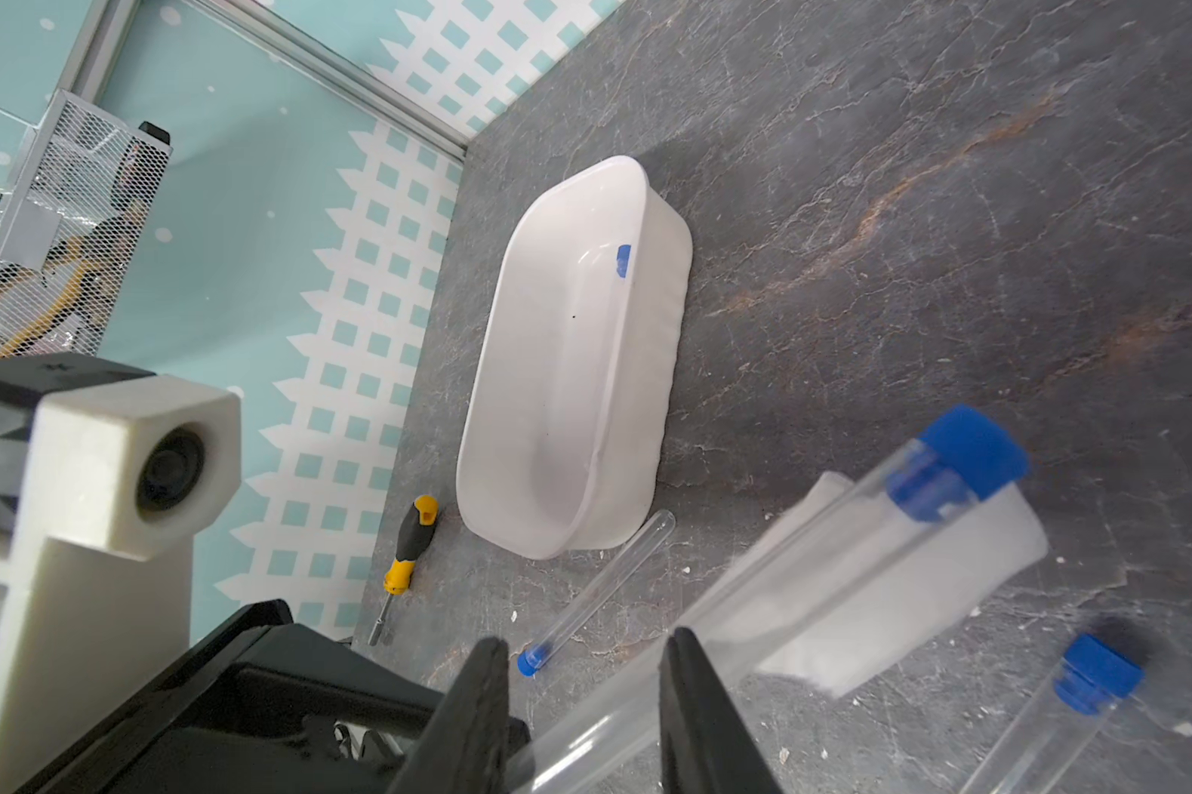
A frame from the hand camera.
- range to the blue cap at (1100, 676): 158mm.
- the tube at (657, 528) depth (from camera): 310mm.
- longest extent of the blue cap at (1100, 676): 21mm.
